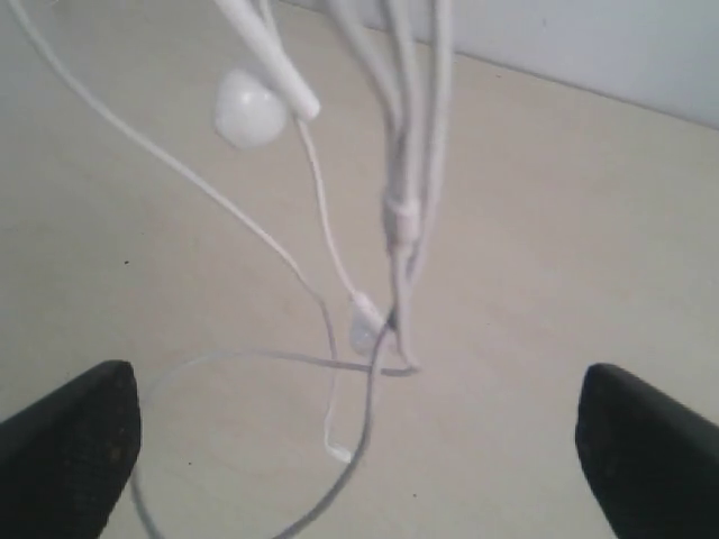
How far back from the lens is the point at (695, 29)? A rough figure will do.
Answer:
Roughly 0.34 metres.
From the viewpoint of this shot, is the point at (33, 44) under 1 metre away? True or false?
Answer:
True.
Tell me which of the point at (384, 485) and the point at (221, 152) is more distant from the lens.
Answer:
The point at (221, 152).
